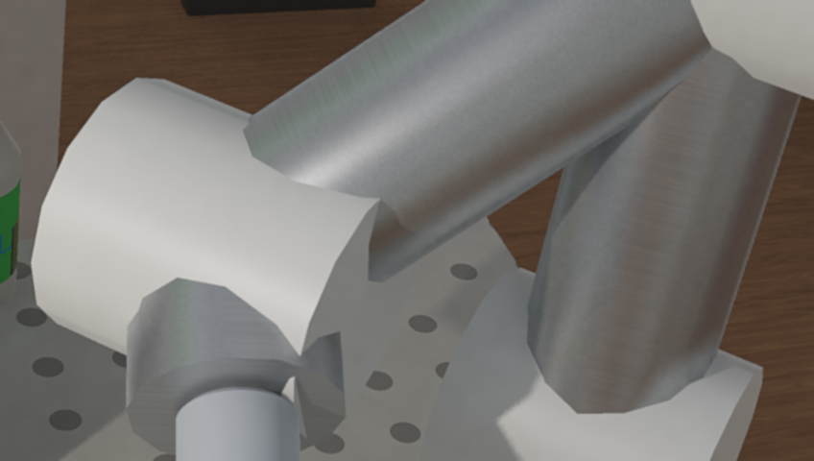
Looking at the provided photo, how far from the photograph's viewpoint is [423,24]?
0.698 meters

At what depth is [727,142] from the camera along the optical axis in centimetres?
70.8

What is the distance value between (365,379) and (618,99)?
158mm

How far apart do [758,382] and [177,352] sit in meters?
0.274

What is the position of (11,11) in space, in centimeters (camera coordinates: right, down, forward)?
(-43.4, -24.0, 208.1)

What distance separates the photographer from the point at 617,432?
2.517 ft

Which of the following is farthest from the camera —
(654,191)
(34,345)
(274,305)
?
(34,345)

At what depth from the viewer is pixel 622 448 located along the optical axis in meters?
0.766

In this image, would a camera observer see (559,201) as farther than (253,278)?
Yes

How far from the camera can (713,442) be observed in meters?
0.758

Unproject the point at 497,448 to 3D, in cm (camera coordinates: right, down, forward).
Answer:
(3.7, 9.0, 78.4)

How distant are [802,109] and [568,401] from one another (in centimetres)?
229.5

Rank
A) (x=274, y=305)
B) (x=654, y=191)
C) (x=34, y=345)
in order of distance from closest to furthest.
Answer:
(x=274, y=305), (x=654, y=191), (x=34, y=345)

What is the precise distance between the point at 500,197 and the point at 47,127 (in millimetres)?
1643

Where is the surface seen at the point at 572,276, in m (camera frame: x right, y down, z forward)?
(0.066, 0.018, 0.753)

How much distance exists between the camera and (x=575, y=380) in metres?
0.768

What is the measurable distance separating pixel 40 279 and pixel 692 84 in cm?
25.4

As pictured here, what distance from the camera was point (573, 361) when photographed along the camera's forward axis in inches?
30.13

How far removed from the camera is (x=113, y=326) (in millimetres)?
714

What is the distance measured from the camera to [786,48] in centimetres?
66.6

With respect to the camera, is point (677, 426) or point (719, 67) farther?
point (677, 426)

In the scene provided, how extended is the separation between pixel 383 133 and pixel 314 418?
10.9 cm

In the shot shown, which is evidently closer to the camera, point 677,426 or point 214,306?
point 214,306
